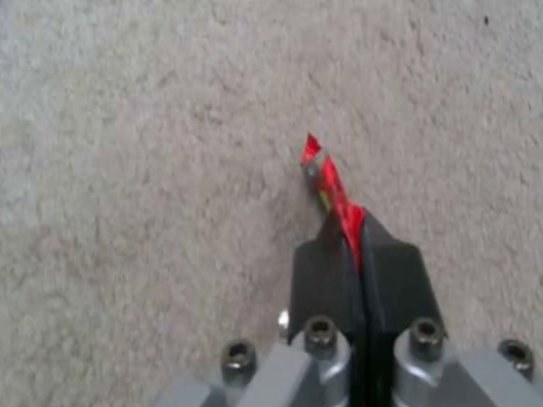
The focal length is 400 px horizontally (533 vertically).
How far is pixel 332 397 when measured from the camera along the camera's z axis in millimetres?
89

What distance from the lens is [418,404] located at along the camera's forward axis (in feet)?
0.285

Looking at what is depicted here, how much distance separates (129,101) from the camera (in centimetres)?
17.0

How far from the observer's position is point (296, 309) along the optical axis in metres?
0.103

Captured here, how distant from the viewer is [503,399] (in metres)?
0.068

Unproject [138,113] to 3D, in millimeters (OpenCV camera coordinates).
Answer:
(-52, -27, 168)

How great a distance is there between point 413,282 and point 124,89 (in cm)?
12.7

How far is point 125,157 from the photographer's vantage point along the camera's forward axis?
0.535 feet

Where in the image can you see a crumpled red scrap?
(330, 183)

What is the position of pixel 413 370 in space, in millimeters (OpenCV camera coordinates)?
(32, 28, 86)

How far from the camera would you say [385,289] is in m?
0.104

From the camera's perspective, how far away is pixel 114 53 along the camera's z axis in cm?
17.2

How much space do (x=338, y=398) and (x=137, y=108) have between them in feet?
0.396

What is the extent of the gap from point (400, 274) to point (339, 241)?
0.022 m
